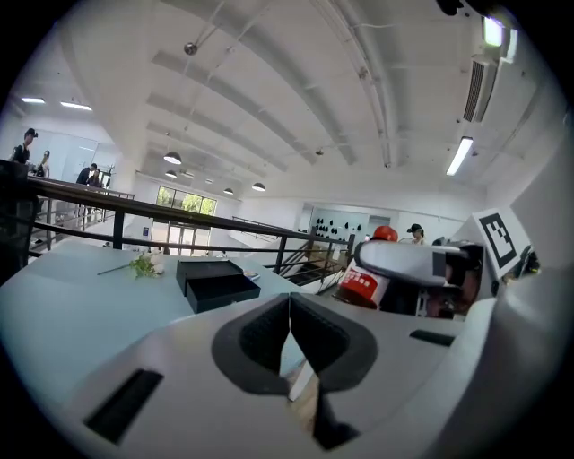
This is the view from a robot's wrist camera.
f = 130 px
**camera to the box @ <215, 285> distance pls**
0.45 m

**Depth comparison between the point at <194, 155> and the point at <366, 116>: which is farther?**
The point at <194, 155>

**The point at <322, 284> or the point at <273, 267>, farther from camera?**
The point at <322, 284>

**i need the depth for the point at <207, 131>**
3.19 m

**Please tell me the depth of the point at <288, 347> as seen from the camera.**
0.28 m

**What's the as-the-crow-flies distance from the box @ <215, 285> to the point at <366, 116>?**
3.53 m

